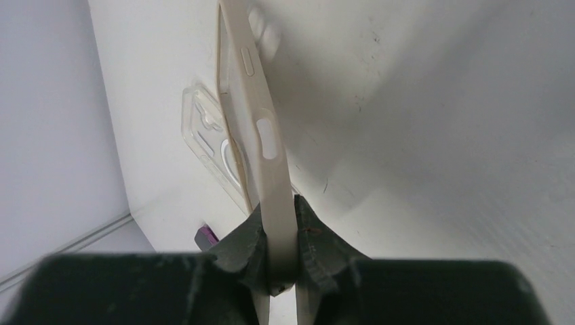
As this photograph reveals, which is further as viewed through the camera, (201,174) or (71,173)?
(71,173)

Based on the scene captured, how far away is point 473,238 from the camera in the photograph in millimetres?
134

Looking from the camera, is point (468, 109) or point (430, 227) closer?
point (468, 109)

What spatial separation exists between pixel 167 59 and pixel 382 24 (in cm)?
21.3

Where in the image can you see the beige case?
(256, 101)

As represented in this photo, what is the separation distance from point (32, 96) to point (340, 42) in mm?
487

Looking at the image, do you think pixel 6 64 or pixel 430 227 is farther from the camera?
pixel 6 64

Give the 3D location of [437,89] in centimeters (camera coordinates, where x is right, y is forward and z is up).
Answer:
(6.0, 11.7, 3.0)

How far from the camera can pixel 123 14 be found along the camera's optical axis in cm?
29.5

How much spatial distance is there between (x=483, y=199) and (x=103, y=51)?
46.4cm

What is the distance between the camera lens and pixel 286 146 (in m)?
0.199

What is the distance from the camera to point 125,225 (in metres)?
0.913

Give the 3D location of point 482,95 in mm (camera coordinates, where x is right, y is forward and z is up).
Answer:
(71, 107, 26)

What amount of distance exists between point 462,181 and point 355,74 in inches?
2.67

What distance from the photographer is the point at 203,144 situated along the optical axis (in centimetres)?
29.3

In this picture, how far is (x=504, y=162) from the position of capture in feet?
0.365

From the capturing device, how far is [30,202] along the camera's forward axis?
0.588m

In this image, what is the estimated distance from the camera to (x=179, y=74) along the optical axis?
10.42 inches
